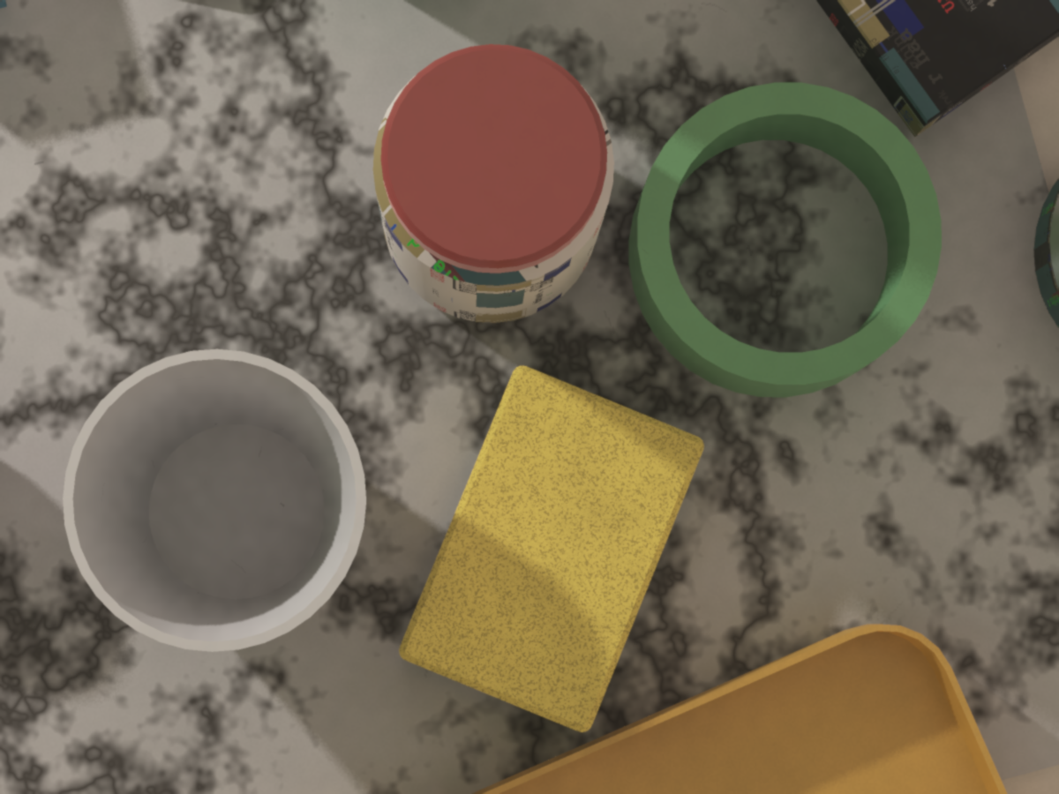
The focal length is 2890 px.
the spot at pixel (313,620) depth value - 945 mm
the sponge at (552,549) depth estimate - 913 mm
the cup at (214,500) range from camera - 943 mm
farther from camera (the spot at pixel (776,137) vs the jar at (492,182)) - The spot at pixel (776,137)
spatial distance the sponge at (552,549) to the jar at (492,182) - 139 mm
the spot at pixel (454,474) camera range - 950 mm
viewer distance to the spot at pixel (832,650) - 945 mm
